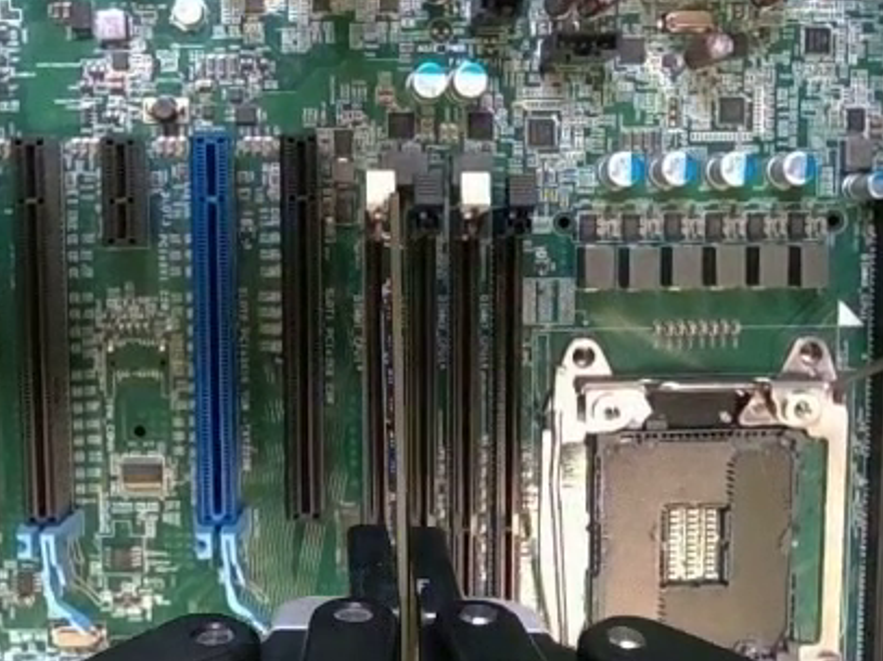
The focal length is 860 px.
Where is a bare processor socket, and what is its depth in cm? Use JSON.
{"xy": [695, 521], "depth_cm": 21.0}
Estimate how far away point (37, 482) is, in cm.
19.8
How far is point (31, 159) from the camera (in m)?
0.193
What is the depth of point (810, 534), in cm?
21.1
